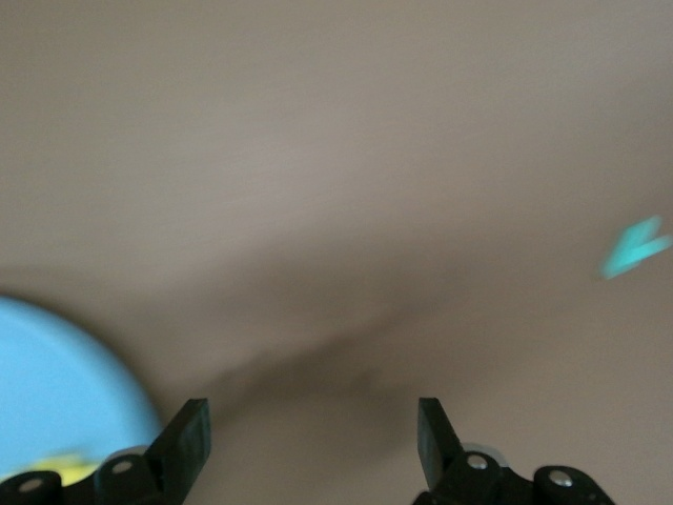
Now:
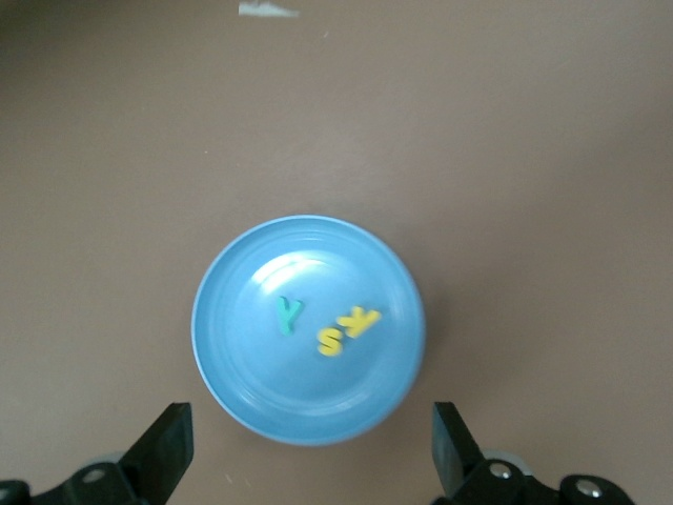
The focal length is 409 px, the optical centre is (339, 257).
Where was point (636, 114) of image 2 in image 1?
[555, 232]
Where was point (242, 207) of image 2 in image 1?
out of view
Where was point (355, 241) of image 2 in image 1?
[73, 348]
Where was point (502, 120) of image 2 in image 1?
[365, 196]
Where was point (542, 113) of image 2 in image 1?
[427, 199]
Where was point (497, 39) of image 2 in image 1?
[385, 69]
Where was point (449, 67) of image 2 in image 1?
[301, 93]
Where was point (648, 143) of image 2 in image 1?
[561, 277]
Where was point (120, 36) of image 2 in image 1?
out of view
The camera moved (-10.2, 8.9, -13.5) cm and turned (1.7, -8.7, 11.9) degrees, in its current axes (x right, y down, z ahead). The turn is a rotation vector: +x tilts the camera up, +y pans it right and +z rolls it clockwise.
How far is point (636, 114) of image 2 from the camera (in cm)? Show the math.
Same point in image 1: (555, 232)
Lens distortion: small
Corrected for the turn = (555, 232) rotated by (-1.7, 8.7, -11.9) degrees = (631, 187)
Parallax in y = 187 - 114 = 73 px
Pixels from centre = 187 - 257 = -70 px
Depth = (focal length * move down - pixels from centre * move ahead) / parallax = (409 * 8.9 - (-70) * (-13.5)) / 73 = (3640.1 - 945) / 73 = 2695.1 / 73 = 36.9 cm
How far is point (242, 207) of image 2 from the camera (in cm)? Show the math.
Same point in image 1: out of view, so can't triangulate
Depth by eye: about 36.9 cm
